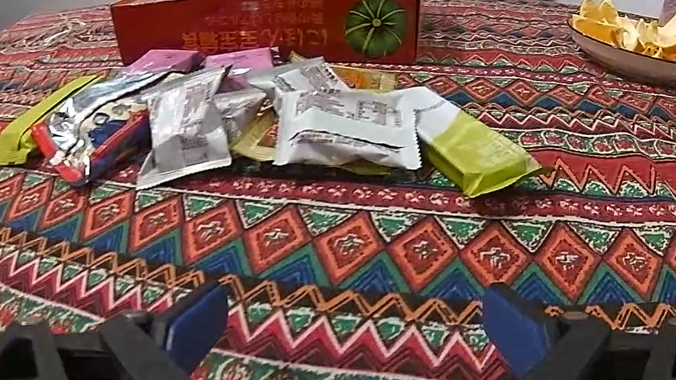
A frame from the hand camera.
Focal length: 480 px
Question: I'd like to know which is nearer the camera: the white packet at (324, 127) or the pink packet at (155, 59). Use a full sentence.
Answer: Between the white packet at (324, 127) and the pink packet at (155, 59), the one more in the foreground is the white packet.

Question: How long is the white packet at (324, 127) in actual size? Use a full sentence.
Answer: Based on the photo, the length of the white packet at (324, 127) is estimated at 3.1 inches.

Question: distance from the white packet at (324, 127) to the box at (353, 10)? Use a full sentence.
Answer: The white packet at (324, 127) and the box at (353, 10) sit about 7.3 inches from each other.

